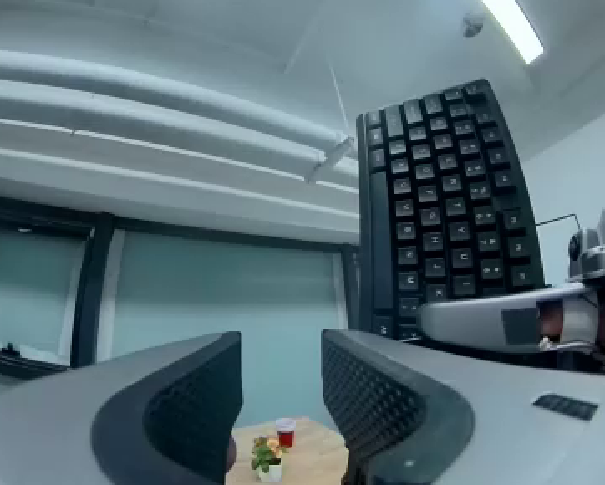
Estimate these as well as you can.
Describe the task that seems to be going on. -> A robot gripper seems to be holding up or moving a black keyboard.
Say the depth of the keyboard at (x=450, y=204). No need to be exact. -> Roughly 0.2 m
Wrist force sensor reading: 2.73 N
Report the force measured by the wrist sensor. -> 2.73 N
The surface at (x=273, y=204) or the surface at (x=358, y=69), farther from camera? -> The surface at (x=358, y=69)
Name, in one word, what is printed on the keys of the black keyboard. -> Letters
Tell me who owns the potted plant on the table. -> Can't tell from the photo.
